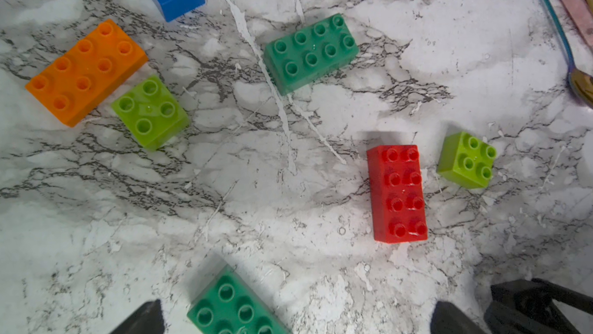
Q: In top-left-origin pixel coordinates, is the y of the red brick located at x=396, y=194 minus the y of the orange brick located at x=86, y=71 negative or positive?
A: positive
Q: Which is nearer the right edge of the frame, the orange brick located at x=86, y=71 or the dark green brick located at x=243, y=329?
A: the dark green brick
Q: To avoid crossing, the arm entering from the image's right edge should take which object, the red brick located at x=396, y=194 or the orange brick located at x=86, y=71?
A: the red brick
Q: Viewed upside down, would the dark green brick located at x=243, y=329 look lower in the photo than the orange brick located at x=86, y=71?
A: no
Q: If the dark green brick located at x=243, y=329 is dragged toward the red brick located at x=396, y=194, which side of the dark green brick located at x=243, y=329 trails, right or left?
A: left
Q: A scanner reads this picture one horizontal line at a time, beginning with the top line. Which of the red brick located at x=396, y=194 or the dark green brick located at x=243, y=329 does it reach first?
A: the red brick
